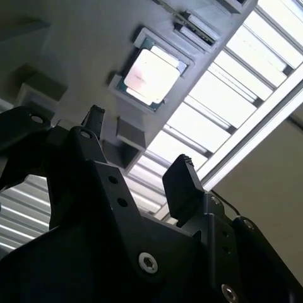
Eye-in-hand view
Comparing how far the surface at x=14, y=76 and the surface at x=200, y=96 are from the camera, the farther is the surface at x=200, y=96.
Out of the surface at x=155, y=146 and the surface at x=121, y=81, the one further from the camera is the surface at x=155, y=146.
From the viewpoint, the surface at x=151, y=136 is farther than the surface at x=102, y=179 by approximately twenty centimetres.
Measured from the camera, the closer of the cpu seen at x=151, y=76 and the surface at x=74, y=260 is the surface at x=74, y=260.
